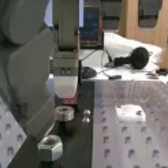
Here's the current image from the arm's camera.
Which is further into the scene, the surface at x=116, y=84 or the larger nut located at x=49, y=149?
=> Farther: the surface at x=116, y=84
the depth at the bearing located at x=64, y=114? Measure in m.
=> Close to 0.209 meters.
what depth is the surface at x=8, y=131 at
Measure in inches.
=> About 9.1 inches.
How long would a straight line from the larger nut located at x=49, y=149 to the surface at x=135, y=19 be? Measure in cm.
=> It comes to 265.7 centimeters.
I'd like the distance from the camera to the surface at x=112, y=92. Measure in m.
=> Maybe 0.377 meters.
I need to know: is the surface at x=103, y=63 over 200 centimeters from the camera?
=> No.
